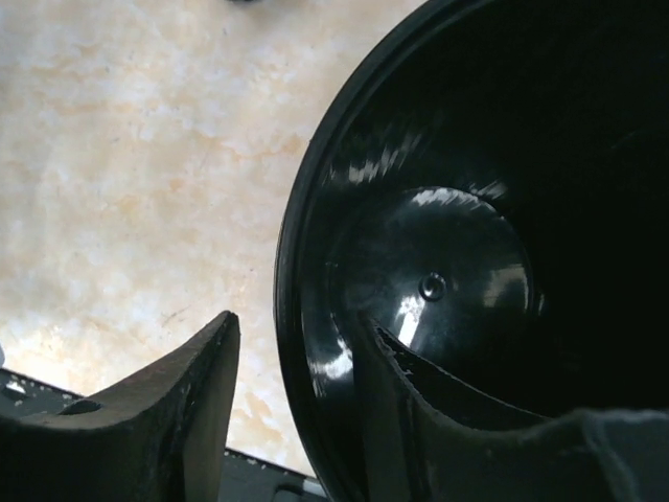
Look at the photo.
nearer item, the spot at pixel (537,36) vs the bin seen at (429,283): the spot at pixel (537,36)
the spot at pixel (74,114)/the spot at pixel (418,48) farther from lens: the spot at pixel (74,114)
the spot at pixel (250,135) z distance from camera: 42 centimeters
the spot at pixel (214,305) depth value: 40 centimeters
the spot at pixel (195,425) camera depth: 8 centimeters
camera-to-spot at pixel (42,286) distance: 40 centimeters
